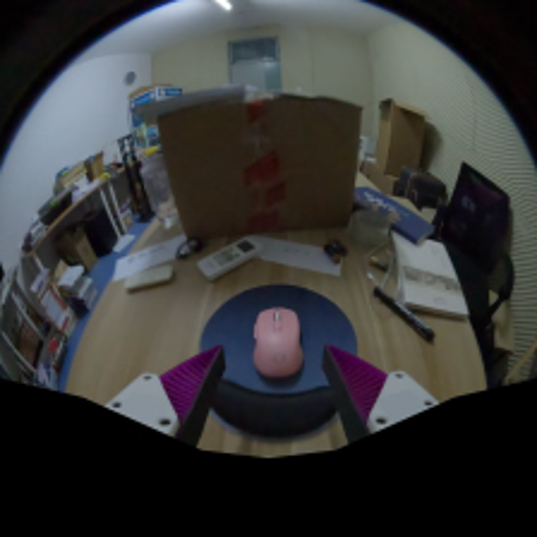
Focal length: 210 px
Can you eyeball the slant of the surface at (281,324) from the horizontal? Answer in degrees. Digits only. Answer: 14
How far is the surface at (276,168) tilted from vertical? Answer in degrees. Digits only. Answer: 1
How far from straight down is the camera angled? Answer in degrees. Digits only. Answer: 48
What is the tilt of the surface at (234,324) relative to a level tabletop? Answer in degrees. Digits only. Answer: 0
